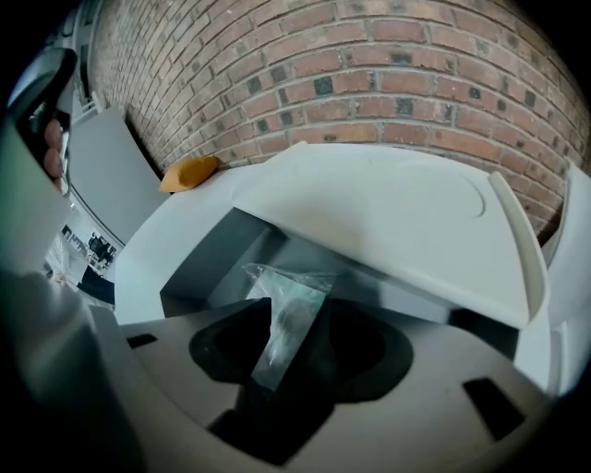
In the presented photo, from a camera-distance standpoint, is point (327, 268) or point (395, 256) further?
point (327, 268)

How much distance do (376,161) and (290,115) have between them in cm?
31.2

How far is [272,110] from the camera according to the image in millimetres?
303

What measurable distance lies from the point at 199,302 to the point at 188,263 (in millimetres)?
50

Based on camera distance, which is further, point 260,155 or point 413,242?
point 260,155

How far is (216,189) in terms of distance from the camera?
394 millimetres

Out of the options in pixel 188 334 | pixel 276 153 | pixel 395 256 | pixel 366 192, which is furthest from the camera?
pixel 276 153

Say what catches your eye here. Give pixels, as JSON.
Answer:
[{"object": "small clear plastic package", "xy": [290, 318]}]

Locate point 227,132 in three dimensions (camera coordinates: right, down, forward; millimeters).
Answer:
(-253, -350, 394)

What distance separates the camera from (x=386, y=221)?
0.254 feet

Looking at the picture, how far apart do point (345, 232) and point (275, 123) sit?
16.07 inches

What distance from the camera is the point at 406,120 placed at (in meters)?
0.21

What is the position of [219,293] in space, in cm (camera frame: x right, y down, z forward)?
(-9.1, 6.9, 13.8)

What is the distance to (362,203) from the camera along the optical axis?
0.09 m

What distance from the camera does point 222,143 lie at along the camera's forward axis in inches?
17.20

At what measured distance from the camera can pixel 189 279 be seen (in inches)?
4.65

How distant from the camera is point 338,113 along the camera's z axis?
0.863 feet

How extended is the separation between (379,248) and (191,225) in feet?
1.25
